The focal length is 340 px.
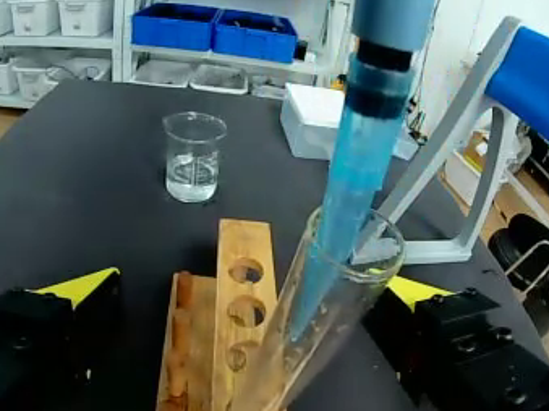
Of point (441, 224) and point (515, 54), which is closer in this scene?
point (515, 54)

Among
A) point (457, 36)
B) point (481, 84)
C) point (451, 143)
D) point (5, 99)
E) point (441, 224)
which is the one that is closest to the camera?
point (481, 84)

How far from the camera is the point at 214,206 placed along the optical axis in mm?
377

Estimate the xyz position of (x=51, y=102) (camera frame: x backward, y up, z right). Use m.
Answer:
(-0.477, 0.166, -0.384)

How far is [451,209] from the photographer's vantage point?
462mm

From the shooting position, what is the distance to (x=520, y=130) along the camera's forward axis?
8.048 ft

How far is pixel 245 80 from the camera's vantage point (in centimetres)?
191.4

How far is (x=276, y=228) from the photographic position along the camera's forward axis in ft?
1.210

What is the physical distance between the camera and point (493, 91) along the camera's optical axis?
222mm

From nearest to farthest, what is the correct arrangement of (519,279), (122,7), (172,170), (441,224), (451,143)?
(451,143), (172,170), (441,224), (519,279), (122,7)

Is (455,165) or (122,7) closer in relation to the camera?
(122,7)

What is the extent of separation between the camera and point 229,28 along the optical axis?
1.459 meters

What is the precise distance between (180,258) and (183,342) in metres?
0.120

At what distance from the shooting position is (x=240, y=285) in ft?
0.652

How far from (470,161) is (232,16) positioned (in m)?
1.776

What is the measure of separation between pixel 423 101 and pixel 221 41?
178.9 centimetres

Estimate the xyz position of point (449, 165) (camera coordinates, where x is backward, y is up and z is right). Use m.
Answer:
(-2.075, 0.228, 1.180)

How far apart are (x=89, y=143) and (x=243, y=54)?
1331 mm

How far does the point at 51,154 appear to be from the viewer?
37.5 cm

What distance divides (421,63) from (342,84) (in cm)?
108.9

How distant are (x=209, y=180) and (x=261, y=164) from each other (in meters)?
0.113

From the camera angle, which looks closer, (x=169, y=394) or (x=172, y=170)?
(x=169, y=394)

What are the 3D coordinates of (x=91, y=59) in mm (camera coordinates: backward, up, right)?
(-1716, 864, -1110)
